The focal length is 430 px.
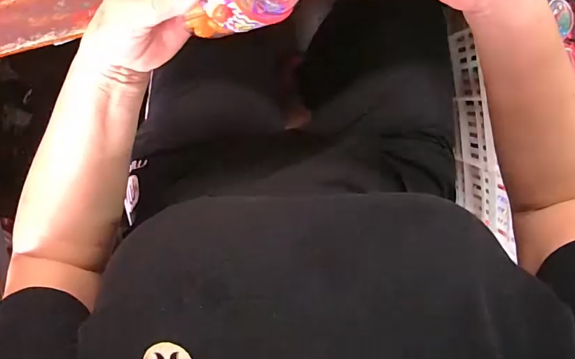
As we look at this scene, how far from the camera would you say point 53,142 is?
0.307 metres

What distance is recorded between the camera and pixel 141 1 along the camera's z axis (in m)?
0.233

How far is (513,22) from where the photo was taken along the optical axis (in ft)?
0.776

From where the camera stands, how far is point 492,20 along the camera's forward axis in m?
0.247

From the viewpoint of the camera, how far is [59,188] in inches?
12.07

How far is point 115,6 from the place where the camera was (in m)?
0.245

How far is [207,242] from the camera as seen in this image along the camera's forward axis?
0.284 metres

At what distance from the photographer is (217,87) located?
548mm
